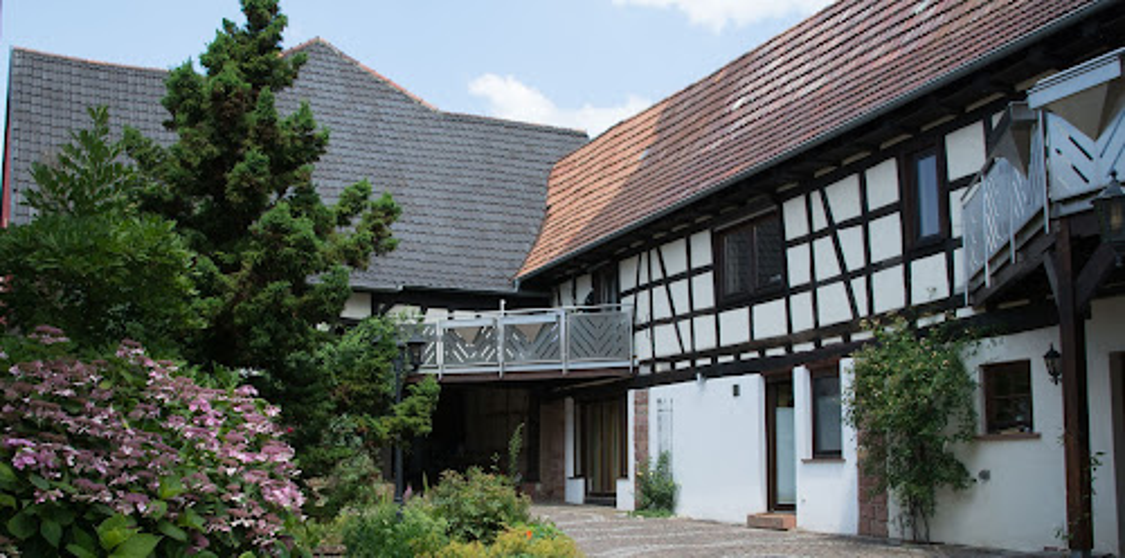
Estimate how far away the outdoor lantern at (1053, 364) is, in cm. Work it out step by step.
Opposite edges: (1052, 343), (1053, 383)
Physical size ≈ 38.4 cm
Apparent size = √((1053 - 1052)² + (383 - 343)²) = 40 px
Focal length ≈ 1210 px
Depth = focal length · physical size / apparent size = 1210 · 38.4 / 40 = 1161.6 cm
